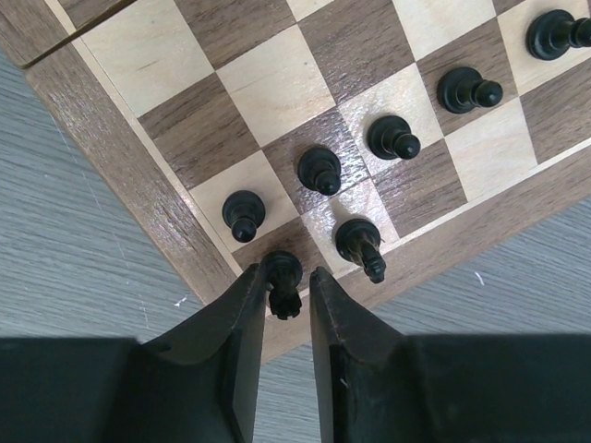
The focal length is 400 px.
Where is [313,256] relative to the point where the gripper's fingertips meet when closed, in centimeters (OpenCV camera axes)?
(1.1, -0.6, 1.1)

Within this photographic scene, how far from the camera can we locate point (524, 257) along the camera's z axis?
0.203 m

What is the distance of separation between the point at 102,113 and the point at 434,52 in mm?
114

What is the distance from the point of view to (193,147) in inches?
5.46

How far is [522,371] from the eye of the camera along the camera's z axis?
32mm

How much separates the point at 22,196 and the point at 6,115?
3.2cm

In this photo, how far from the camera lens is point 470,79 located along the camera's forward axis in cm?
13.4

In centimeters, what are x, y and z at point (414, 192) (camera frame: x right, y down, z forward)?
(4.6, -1.1, 15.5)

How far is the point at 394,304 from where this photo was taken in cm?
20.4

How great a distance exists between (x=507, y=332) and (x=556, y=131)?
0.121 m

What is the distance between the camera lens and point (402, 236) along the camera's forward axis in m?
0.162

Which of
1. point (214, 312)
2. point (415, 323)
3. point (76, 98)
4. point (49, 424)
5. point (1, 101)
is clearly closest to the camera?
point (49, 424)

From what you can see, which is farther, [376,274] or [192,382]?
[376,274]

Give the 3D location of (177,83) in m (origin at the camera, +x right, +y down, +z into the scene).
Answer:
(-0.038, -0.045, 0.131)

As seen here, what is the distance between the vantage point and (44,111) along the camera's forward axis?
0.154 metres

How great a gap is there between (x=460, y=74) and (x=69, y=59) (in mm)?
128

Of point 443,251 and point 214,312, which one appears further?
point 443,251

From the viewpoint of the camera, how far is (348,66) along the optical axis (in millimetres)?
135

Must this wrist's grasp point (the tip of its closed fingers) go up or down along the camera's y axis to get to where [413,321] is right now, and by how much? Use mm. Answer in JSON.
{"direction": "down", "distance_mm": 33}

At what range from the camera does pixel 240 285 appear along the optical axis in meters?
0.119

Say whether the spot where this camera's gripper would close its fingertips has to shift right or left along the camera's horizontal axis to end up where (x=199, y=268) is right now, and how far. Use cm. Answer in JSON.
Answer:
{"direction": "left", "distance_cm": 3.4}

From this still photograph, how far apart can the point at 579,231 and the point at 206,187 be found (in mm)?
186

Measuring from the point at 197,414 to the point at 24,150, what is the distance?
15.1cm

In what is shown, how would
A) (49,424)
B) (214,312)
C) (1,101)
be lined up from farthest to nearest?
1. (1,101)
2. (214,312)
3. (49,424)

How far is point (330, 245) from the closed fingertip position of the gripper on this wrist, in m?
0.023

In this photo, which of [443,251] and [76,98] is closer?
[76,98]

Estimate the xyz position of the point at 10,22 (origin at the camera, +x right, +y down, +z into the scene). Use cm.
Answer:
(-8.6, -6.0, 12.0)
